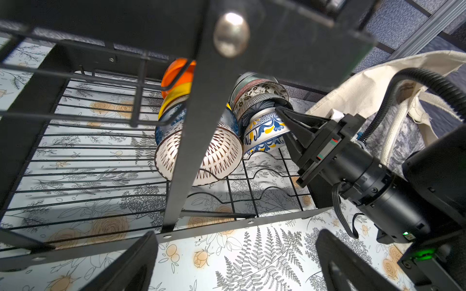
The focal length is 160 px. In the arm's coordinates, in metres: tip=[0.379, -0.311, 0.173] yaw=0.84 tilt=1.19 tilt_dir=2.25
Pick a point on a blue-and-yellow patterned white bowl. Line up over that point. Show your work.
Blue-and-yellow patterned white bowl: at (264, 133)
Going straight down, the gripper lands at: (192, 264)
Offset right in the picture ~ 0.063 m
Offset up in the picture ~ 0.135 m
Picture right, in the arm's axes = (cos(yaw), sin(yaw)) = (cos(0.84), sin(0.84)) = (0.667, 0.745)
Picture up, in the arm's axes = (-sin(yaw), cos(yaw)) = (-0.745, 0.667)
Move = offset right * picture right + offset up * picture up = 0.063 * (0.667, 0.745) + 0.135 * (-0.745, 0.667) = (-0.059, 0.137) m
Target = tip + move = (0.379, -0.311) + (-0.059, 0.137) = (0.320, -0.174) m
Distance to move = sqrt((-0.059)**2 + 0.137**2) = 0.149 m
Already lined up (within 0.02 m)? 0.149 >= 0.02, so no
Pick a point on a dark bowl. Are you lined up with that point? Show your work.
Dark bowl: at (263, 107)
Going straight down, the gripper lands at: (192, 264)
Offset right in the picture ~ 0.066 m
Offset up in the picture ~ 0.188 m
Picture right, in the arm's axes = (cos(yaw), sin(yaw)) = (cos(0.84), sin(0.84)) = (0.667, 0.745)
Picture up, in the arm's axes = (-sin(yaw), cos(yaw)) = (-0.745, 0.667)
Move = offset right * picture right + offset up * picture up = 0.066 * (0.667, 0.745) + 0.188 * (-0.745, 0.667) = (-0.096, 0.175) m
Target = tip + move = (0.379, -0.311) + (-0.096, 0.175) = (0.283, -0.136) m
Distance to move = sqrt((-0.096)**2 + 0.175**2) = 0.200 m
Lined up (within 0.02 m)? 0.200 >= 0.02, so no
